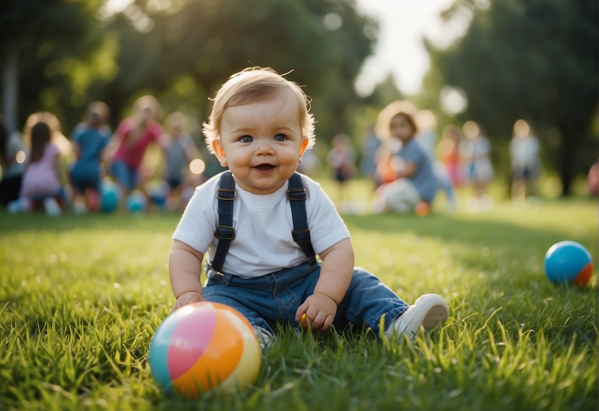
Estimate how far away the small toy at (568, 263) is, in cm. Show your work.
Opposite edges: (544, 265), (593, 265)
Real size ≈ 32.9 cm
Size in the image = 593 − 544 = 49 px
Focal length ≈ 480 px
Depth = focal length × real size ÷ size in the image = 480 × 32.9 ÷ 49 = 322.3 cm
